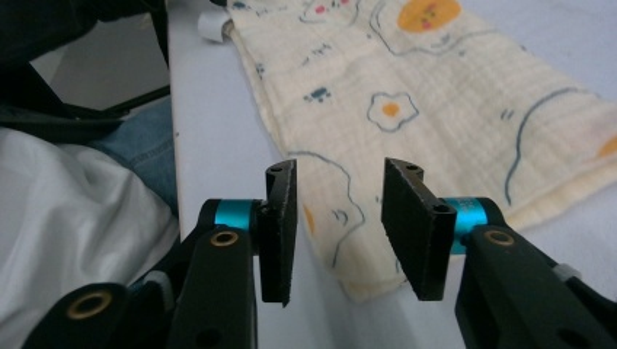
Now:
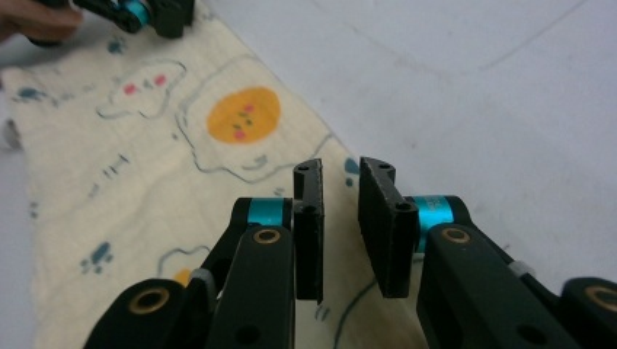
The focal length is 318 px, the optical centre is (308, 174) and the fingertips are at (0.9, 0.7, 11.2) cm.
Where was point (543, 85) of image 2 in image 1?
out of view
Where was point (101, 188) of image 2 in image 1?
[311, 60]
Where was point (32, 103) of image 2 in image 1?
[244, 11]
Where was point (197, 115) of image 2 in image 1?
[387, 20]
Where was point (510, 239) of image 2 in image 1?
out of view
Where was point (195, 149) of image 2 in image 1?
[388, 42]
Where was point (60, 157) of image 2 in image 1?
[271, 43]
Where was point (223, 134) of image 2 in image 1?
[412, 27]
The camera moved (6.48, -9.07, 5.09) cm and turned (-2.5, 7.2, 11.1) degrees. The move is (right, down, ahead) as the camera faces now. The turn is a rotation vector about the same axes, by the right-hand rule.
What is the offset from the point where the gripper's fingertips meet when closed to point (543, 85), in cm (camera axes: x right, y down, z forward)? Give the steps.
Match in image 1: out of view, so can't triangulate
Estimated depth: about 12.7 cm
Right of the camera = (x - centre x) * depth / focal length = (543 - 308) * 12.7 / 318 = 9.4 cm
Down from the camera = (y - centre y) * depth / focal length = (85 - 174) * 12.7 / 318 = -3.6 cm
From the fingertips = (right, down, depth) - fingertips = (9.4, -3.6, 12.7) - (0.9, 0.7, 11.2) = (8.5, -4.3, 1.5) cm
If I closed now, would that point be between the fingertips? no
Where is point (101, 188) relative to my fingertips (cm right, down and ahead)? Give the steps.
Match in image 1: (311, 60)
Lens distortion: small
Corrected for the turn = (311, 60) rotated by (2.5, -7.2, -11.1) degrees = (247, 48)
Disparity in x = 247 - 101 = 146 px
Pixels from centre = 247 - 308 = -61 px
Depth = (focal length * move right - pixels from centre * move ahead) / disparity = (318 * 6.48 - (-61) * 5.09) / 146 = (2060.64 - (-310.49)) / 146 = 2371.13 / 146 = 16.2 cm
Right of the camera: about -10.7 cm
Down from the camera: about 0.7 cm
From the fingertips = (right, down, depth) - fingertips = (-10.7, 0.7, 16.2) - (0.9, 0.7, 11.2) = (-11.6, 0.0, 5.0) cm
If I closed now, would that point be between the fingertips? no
